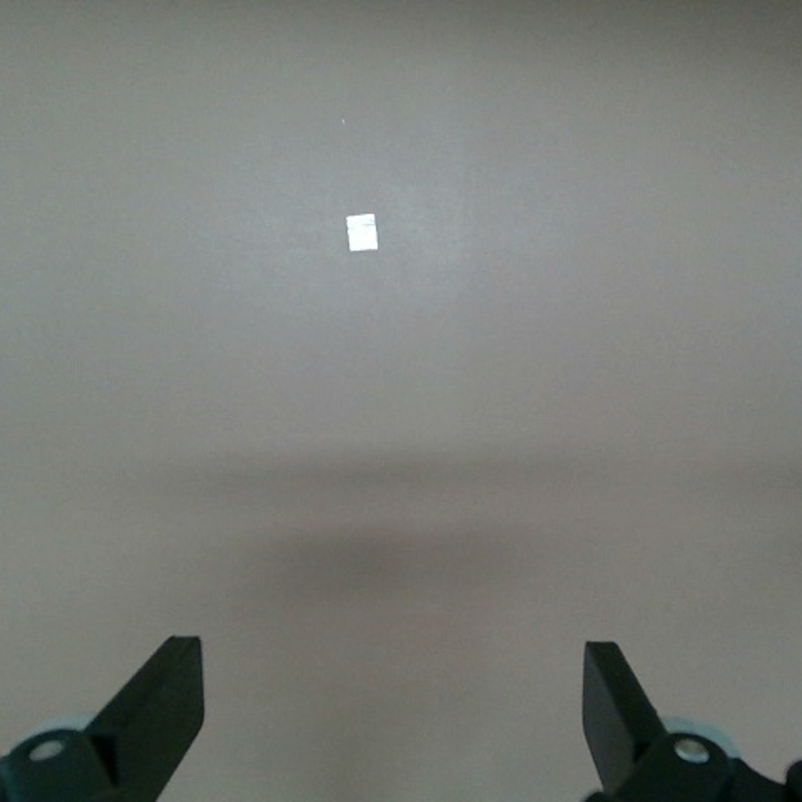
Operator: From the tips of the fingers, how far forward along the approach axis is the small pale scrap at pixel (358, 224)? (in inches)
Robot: 15.9 inches
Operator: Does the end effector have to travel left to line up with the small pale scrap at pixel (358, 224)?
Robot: Yes
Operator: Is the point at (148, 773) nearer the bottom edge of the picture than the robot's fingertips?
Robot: Yes
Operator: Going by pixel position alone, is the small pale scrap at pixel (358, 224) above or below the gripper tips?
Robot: Above
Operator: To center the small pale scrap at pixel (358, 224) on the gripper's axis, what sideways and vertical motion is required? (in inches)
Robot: 2.2 inches left; 7.2 inches up
